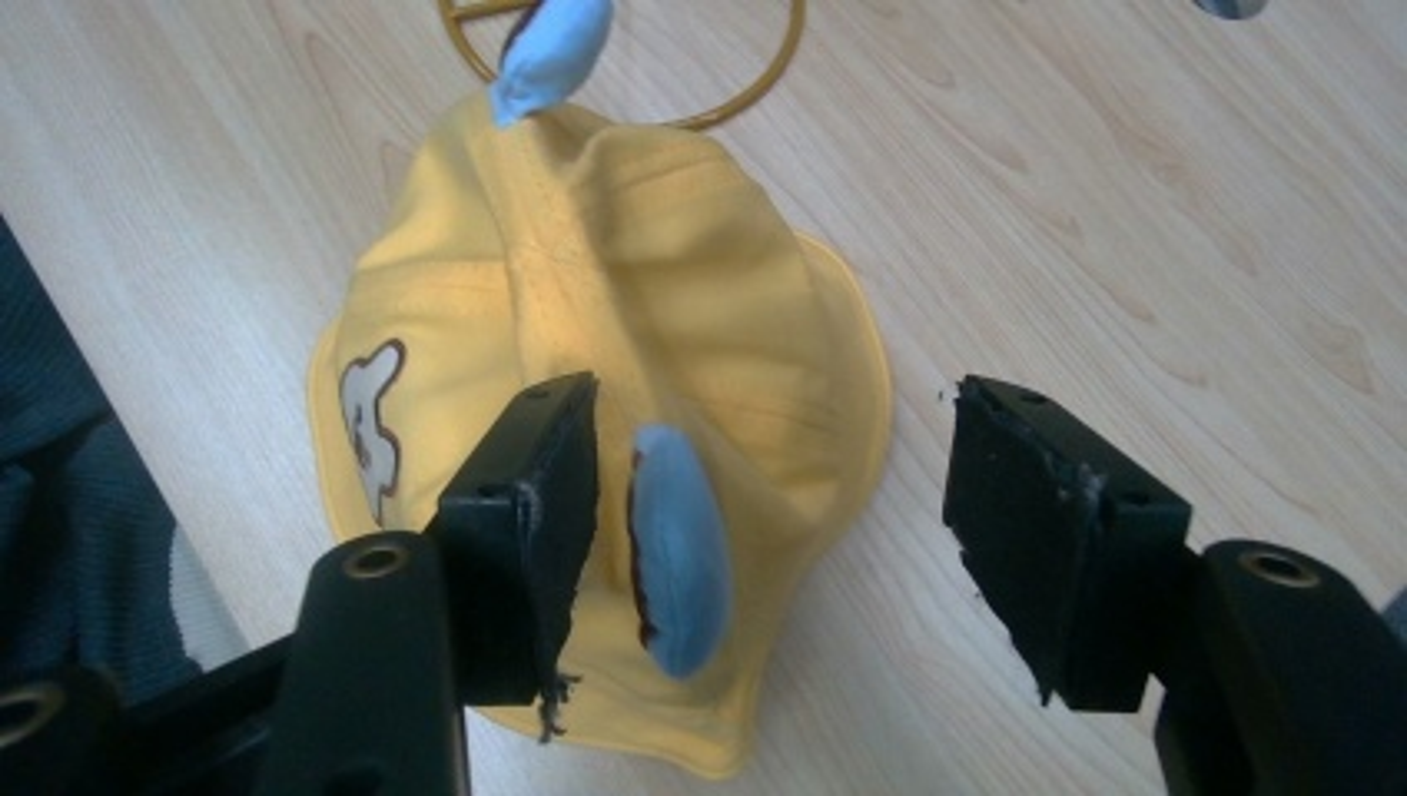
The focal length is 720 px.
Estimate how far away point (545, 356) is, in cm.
12.6
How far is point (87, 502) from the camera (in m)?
0.279
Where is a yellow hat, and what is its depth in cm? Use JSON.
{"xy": [589, 250], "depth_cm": 13.9}
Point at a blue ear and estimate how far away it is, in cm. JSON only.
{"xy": [675, 519], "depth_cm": 12.1}
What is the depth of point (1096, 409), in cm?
29.1
